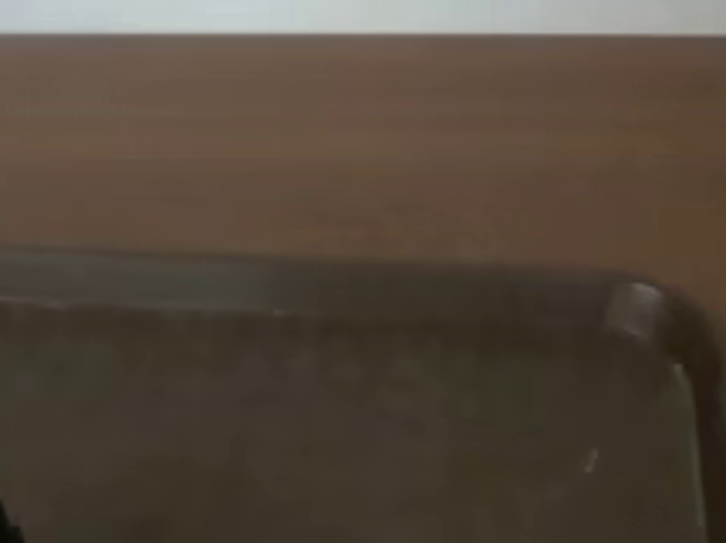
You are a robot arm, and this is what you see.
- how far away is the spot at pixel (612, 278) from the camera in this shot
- I'd say 38.3 cm.
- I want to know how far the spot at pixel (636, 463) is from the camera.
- Depth: 32.9 cm.
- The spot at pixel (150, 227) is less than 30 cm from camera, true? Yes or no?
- no
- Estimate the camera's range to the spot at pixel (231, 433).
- The camera is 36.0 cm from the spot at pixel (231, 433).
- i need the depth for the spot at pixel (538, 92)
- About 55.0 cm from the camera.
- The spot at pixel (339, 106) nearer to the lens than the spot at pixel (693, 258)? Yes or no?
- no
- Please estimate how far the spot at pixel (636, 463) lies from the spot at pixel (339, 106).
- My estimate is 28.1 cm.
